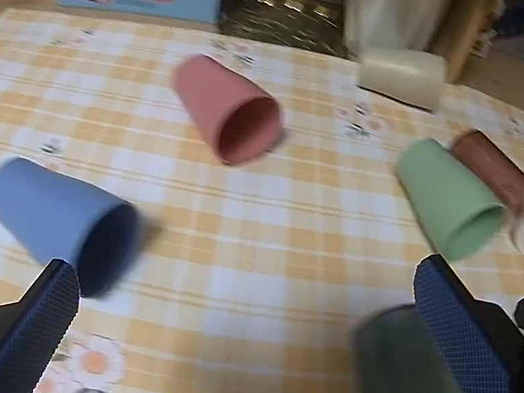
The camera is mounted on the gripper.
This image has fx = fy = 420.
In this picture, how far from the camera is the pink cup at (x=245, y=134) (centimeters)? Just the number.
39.2

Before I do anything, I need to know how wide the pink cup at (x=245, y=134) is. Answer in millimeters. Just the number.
62

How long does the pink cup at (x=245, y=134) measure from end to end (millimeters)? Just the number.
112

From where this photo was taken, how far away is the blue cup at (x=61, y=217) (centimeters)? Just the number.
22.5

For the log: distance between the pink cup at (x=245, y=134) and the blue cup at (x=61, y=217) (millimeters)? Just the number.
205

